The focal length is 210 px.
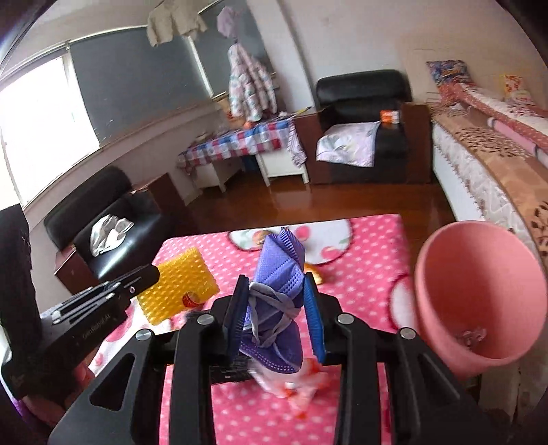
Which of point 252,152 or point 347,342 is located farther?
point 252,152

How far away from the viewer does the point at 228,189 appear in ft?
6.856

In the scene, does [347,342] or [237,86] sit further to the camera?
[237,86]

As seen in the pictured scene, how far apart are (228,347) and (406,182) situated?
1497 millimetres

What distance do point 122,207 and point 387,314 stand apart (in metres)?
1.611

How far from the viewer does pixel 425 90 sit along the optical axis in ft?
3.662

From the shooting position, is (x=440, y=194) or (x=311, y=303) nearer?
(x=311, y=303)

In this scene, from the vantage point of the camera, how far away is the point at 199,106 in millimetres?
2068

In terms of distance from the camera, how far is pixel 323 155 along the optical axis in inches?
52.44

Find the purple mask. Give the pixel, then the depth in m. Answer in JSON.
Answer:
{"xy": [279, 274], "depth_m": 0.123}

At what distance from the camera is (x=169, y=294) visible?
169 mm

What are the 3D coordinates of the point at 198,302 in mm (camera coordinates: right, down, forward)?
(-70, 70, 174)

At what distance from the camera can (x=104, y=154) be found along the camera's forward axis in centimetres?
124.2

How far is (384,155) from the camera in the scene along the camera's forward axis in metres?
1.161

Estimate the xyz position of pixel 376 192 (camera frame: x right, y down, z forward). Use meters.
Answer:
(0.674, -0.221, 1.274)

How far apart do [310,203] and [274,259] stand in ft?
4.387

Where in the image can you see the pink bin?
[480,291]

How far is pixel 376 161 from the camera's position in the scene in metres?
1.221

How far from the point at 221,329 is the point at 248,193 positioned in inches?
72.82
